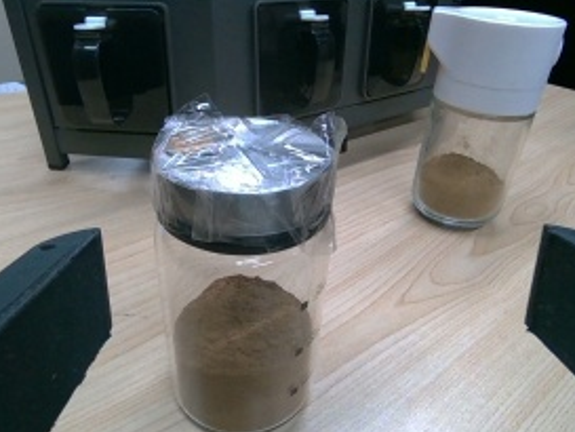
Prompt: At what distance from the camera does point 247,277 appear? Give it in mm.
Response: 144 millimetres

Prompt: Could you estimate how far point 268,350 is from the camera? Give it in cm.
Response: 16.1 centimetres

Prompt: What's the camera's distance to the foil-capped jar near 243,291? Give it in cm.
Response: 14.7 centimetres

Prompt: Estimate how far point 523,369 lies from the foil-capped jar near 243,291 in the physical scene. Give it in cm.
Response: 15.6 centimetres

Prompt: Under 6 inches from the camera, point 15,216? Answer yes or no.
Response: no

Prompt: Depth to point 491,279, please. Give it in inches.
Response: 11.1 inches

